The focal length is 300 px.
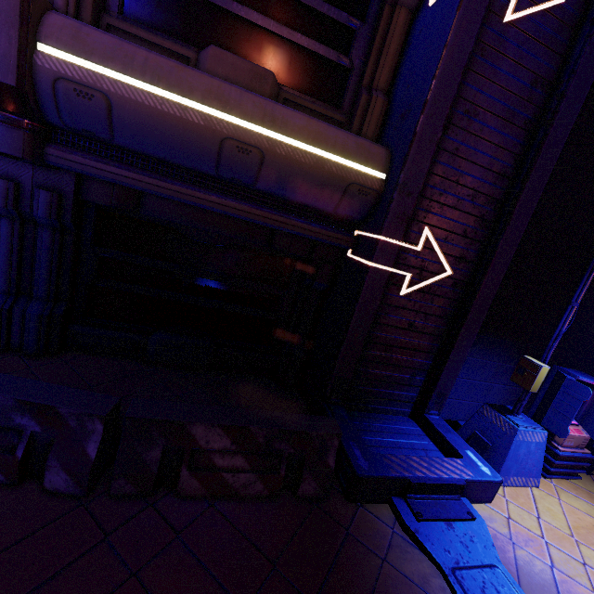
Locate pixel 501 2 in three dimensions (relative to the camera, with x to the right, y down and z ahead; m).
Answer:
(2.78, -4.01, 4.04)

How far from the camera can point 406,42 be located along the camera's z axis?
16.0ft

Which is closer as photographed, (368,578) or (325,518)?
(368,578)

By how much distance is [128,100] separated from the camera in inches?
141

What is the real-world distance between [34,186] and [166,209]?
68.2 inches

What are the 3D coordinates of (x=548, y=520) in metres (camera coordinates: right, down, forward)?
(3.83, 3.41, 4.54)

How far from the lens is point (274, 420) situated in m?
3.58

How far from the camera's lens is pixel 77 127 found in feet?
12.4

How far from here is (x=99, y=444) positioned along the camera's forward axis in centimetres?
299

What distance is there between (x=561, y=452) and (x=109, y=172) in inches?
344

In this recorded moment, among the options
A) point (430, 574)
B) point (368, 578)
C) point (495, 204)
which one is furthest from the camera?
point (495, 204)

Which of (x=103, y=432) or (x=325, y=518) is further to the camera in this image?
(x=325, y=518)

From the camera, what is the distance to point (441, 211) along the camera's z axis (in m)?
4.75

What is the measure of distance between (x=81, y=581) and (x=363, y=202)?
17.1ft

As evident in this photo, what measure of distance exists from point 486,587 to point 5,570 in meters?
4.53

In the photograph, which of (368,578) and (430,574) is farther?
(430,574)

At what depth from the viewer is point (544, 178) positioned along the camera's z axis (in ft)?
15.5

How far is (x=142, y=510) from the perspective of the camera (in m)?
3.04

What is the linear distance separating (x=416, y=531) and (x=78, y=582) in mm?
3444

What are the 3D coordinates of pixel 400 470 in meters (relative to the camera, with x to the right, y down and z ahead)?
(1.40, 2.35, 4.03)

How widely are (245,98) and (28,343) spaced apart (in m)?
5.02

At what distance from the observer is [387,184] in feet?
14.8

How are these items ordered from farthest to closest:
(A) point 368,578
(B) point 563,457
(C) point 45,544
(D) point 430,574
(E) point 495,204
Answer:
(B) point 563,457
(E) point 495,204
(D) point 430,574
(A) point 368,578
(C) point 45,544
